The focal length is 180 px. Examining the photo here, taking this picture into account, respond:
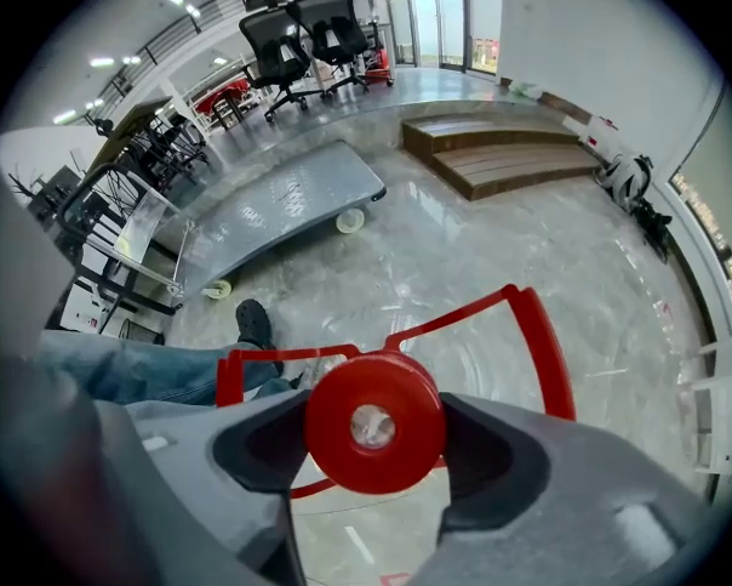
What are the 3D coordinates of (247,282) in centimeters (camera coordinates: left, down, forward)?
(58.2, -5.8, 82.2)

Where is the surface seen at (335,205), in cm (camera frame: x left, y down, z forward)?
(11.3, -31.6, 62.9)

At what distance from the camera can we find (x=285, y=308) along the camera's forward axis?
0.712m

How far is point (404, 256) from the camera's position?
2.308ft

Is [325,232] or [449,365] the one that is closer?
[449,365]

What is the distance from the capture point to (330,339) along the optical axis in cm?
62.2

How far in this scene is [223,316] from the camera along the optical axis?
2.532 ft

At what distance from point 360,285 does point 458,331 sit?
382mm

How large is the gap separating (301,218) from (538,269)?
0.949 metres

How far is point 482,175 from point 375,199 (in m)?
0.571

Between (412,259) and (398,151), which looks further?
(398,151)

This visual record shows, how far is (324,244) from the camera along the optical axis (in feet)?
2.667

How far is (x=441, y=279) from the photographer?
0.632 metres

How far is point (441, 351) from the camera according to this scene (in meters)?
0.530

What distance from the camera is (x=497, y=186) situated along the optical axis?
0.712 m

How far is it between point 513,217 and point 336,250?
2.760 feet

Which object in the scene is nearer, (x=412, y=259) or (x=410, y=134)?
(x=412, y=259)
